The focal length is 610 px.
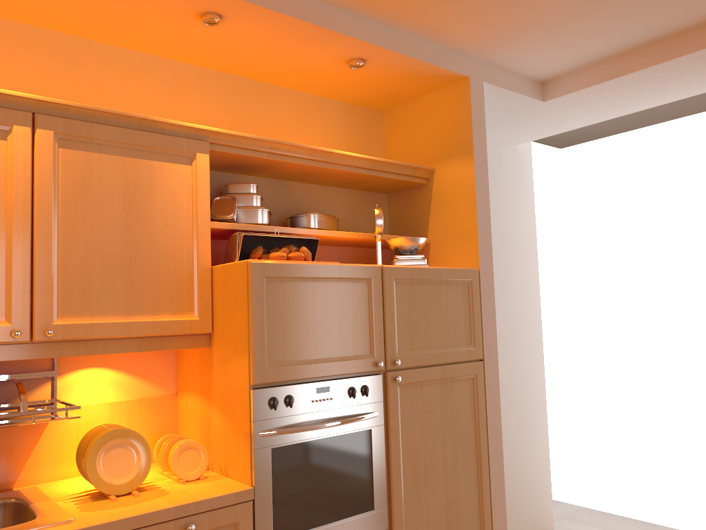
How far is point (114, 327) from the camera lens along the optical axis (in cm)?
201

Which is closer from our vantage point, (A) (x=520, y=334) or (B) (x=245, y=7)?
(B) (x=245, y=7)

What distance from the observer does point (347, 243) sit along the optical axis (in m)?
2.96

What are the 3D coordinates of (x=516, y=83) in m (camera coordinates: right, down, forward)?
(0.83, -0.93, 3.12)

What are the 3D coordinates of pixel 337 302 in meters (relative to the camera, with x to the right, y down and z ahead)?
(-0.06, 0.14, 2.28)

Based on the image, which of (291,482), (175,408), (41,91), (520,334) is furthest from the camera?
(520,334)

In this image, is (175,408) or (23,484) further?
(175,408)

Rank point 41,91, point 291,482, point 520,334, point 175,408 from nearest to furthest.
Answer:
point 291,482 → point 41,91 → point 175,408 → point 520,334

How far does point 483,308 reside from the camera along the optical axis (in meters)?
2.80

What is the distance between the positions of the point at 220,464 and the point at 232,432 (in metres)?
0.15

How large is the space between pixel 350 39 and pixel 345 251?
1.05 m

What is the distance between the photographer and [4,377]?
6.82ft

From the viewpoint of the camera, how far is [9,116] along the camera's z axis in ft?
6.12

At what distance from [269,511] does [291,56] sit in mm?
1787

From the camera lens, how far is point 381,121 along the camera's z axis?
332 cm

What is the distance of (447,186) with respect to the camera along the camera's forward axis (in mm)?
2968

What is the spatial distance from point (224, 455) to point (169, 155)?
1079 mm

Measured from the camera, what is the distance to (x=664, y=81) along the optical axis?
9.93 ft

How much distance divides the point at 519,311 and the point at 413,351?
1687mm

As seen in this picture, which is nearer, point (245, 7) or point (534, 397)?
point (245, 7)

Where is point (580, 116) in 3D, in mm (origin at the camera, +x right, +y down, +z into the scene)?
(1320, -857, 3541)

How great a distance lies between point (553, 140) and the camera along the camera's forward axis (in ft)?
14.4

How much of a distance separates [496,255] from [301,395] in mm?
2099
